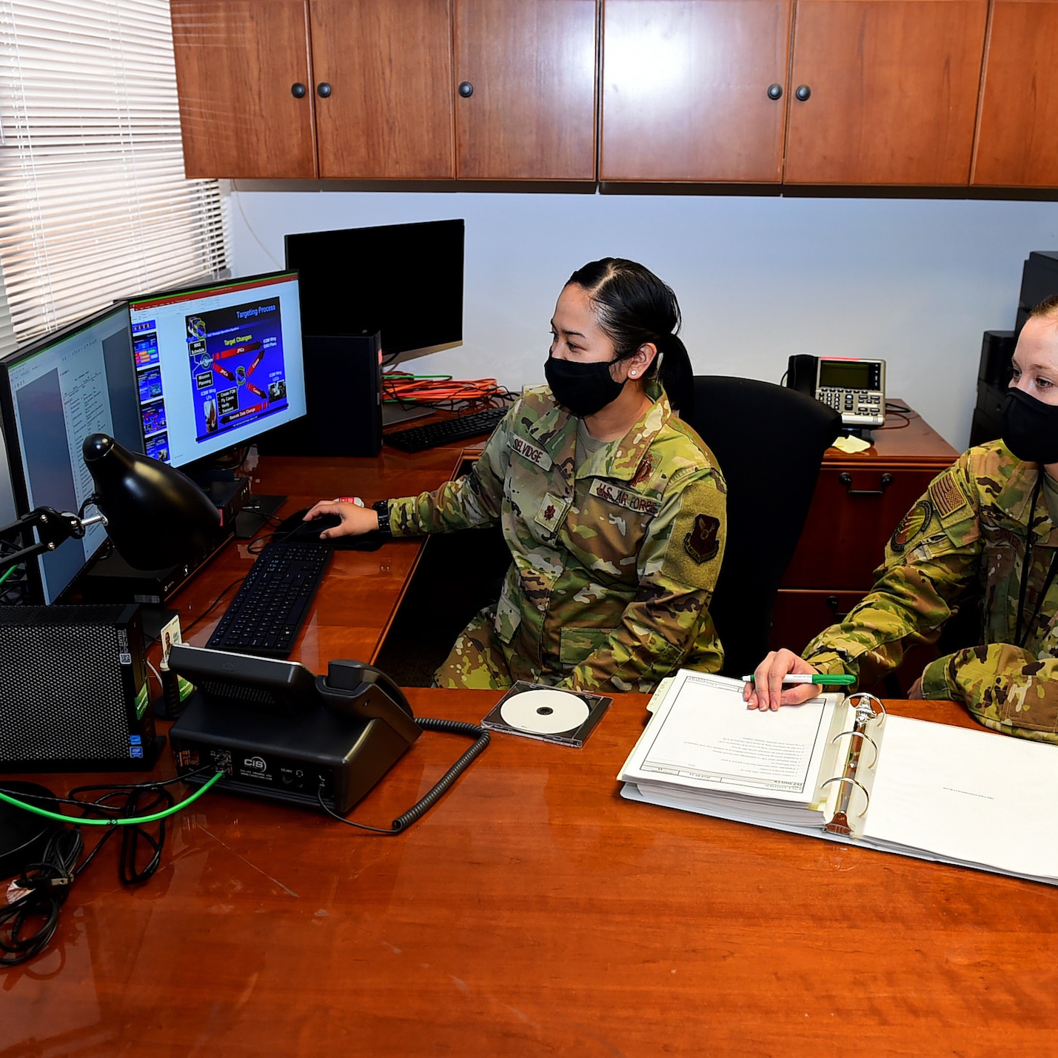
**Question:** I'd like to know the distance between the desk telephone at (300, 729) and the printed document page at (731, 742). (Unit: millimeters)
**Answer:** 430 millimeters

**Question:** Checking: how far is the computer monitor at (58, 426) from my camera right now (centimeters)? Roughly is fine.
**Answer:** 159 centimeters

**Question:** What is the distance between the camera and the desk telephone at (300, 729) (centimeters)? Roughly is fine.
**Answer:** 133 centimeters

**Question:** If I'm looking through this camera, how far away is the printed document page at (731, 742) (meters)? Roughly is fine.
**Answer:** 1.40 meters

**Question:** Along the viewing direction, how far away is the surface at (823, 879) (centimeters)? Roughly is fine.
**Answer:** 125 centimeters

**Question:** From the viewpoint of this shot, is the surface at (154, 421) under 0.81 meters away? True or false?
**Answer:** false

